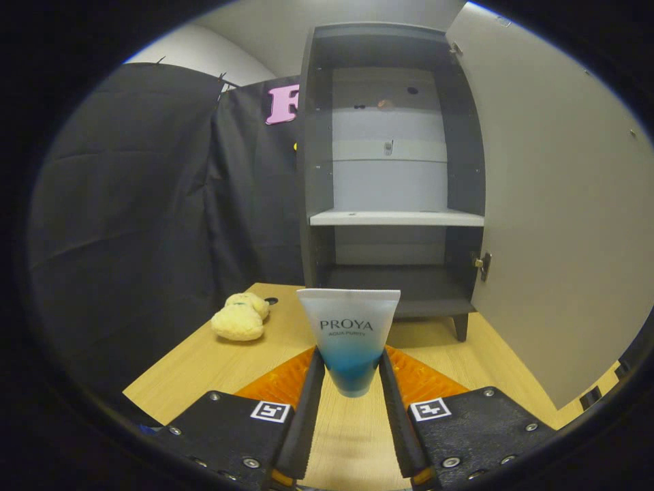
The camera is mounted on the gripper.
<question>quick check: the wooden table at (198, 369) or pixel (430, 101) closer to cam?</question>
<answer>The wooden table at (198, 369)</answer>
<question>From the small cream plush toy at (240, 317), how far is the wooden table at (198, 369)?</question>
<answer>About 18.3cm</answer>
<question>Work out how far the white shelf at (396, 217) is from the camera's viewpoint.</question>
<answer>About 37.2cm</answer>
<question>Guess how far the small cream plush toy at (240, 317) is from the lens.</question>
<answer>About 45.4cm</answer>
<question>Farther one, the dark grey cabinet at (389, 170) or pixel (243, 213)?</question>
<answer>Pixel (243, 213)</answer>
